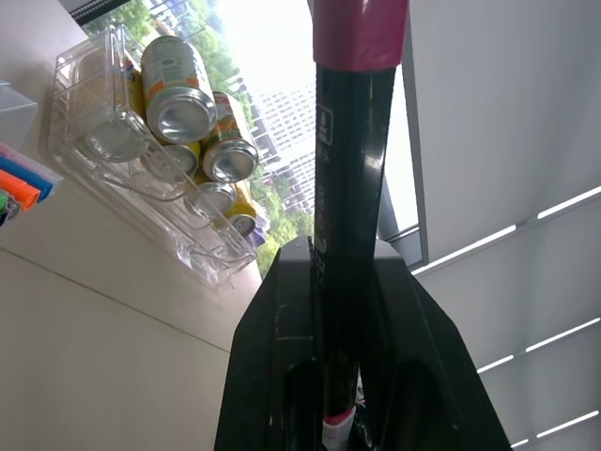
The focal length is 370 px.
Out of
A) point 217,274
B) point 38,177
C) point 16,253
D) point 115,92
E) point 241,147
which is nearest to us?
point 38,177

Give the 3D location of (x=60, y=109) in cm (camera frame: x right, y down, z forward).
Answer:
(-19.9, -10.2, 30.6)

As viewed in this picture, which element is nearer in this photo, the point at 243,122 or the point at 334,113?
the point at 334,113

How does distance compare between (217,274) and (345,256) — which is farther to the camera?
(217,274)

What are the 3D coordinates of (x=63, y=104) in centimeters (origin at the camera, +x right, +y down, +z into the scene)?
(-19.8, -10.6, 30.8)

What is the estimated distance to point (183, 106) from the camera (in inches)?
12.32

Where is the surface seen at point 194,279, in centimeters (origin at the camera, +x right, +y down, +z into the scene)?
(-12.8, 5.8, 45.4)

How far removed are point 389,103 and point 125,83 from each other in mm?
298

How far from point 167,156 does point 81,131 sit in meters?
0.070

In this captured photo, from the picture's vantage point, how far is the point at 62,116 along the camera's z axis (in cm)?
30.4

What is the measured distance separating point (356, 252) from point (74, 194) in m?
0.307

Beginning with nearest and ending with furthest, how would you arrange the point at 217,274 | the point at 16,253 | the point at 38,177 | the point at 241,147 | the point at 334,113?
the point at 334,113 < the point at 38,177 < the point at 16,253 < the point at 241,147 < the point at 217,274

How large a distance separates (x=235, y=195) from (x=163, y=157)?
11.2 cm

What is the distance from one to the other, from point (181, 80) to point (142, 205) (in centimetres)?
14.8

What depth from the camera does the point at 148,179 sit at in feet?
1.230

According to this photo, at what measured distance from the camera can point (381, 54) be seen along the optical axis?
5.7 centimetres

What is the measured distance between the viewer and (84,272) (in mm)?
277

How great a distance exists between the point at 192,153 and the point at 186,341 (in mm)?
186

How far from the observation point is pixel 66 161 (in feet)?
0.994

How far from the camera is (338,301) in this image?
0.074 metres

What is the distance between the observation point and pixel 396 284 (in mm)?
70

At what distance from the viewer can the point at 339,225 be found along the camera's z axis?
6.8cm

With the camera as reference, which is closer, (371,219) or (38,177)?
(371,219)
